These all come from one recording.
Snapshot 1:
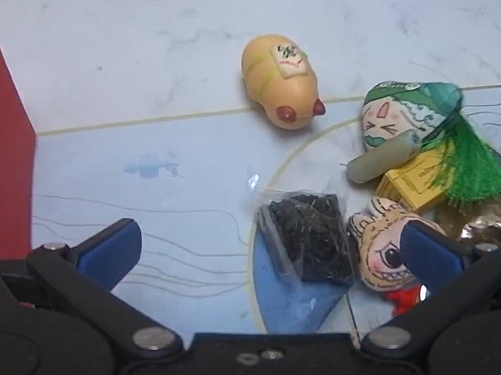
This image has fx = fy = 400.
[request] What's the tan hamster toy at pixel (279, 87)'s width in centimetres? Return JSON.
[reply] {"value_cm": 4.9}
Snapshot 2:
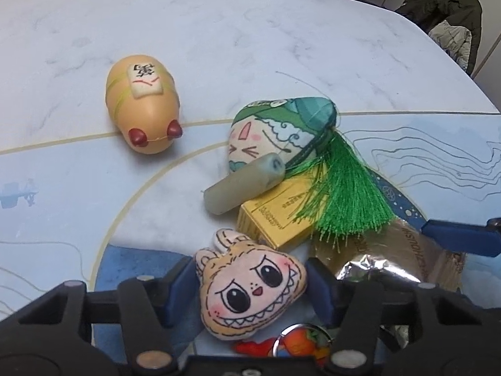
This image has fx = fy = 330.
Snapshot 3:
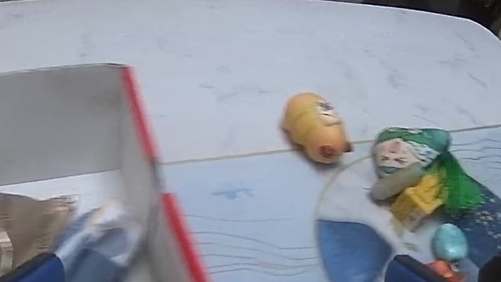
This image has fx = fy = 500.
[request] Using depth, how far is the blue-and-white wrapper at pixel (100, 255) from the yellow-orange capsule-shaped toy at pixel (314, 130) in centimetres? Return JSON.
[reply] {"value_cm": 23.0}
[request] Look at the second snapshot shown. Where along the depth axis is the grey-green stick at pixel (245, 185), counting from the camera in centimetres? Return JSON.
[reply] {"value_cm": 17.1}
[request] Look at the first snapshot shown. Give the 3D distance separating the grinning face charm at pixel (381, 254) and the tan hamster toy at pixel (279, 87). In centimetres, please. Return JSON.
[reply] {"value_cm": 12.1}
